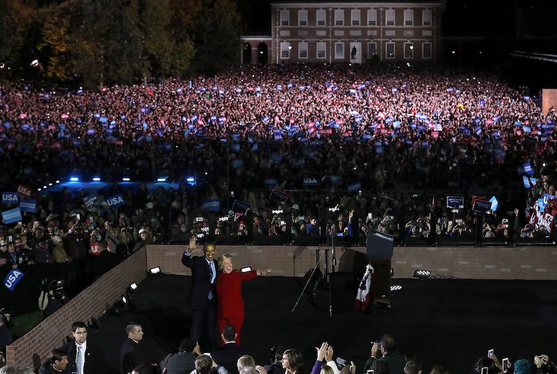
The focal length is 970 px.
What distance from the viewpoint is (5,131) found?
37.8 m

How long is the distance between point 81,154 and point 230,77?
119ft

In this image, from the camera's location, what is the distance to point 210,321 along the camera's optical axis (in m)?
12.8

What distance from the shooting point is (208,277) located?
497 inches

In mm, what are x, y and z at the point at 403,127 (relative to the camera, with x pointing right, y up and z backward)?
(4681, 2230, -36469)

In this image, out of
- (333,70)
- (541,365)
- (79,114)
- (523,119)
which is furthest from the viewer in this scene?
(333,70)

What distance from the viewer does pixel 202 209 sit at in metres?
22.3

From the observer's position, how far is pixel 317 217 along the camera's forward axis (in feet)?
69.3

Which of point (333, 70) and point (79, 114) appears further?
point (333, 70)

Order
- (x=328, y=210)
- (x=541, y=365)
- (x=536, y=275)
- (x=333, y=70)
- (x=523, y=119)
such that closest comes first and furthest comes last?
(x=541, y=365)
(x=536, y=275)
(x=328, y=210)
(x=523, y=119)
(x=333, y=70)

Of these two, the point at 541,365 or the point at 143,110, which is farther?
the point at 143,110

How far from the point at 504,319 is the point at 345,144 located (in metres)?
17.9

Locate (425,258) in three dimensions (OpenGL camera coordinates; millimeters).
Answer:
(2640, -1290, -17453)

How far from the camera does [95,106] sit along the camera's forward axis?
4747cm

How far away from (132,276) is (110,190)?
31.0 feet

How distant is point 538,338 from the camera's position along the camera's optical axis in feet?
46.0

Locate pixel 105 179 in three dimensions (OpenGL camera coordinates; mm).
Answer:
(-5330, 229, -29938)

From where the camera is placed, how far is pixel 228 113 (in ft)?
140

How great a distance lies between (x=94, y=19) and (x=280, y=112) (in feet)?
83.4

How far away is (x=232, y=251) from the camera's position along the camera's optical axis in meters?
17.7

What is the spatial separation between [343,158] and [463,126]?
8.23 m

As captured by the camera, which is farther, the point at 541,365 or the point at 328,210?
the point at 328,210

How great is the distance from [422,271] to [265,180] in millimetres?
9911
